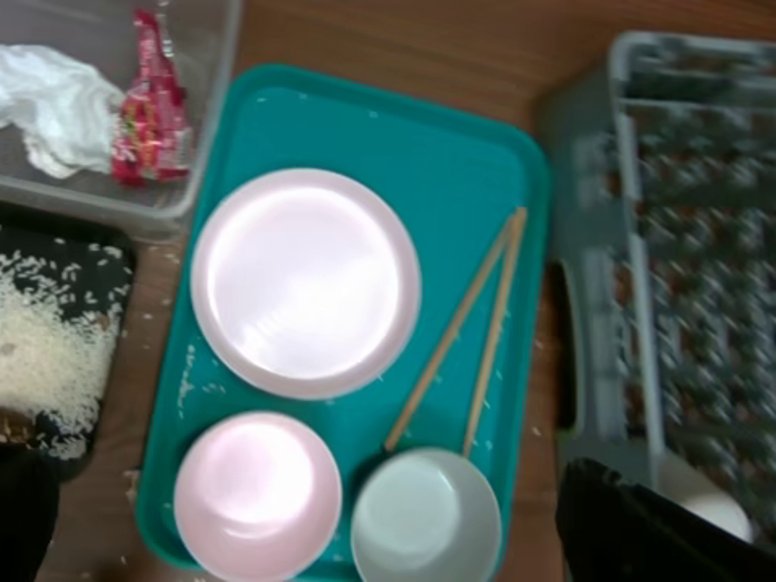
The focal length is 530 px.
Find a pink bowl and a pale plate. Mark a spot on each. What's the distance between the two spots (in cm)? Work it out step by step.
Pink bowl: pixel (256, 506), depth ≈ 40.4 cm
Pale plate: pixel (306, 267), depth ≈ 44.1 cm
Gap across the image ≈ 19.0 cm
Depth gap = 44.1 - 40.4 = 3.7 cm
Straight-line distance = √(gap across the image² + depth gap²) = √(19.0² + 3.7²) = 19.4 cm
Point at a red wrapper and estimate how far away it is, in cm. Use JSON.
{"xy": [152, 134], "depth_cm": 39.6}
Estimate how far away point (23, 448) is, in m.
0.39
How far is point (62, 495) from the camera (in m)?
0.40
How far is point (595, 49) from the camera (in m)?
0.53
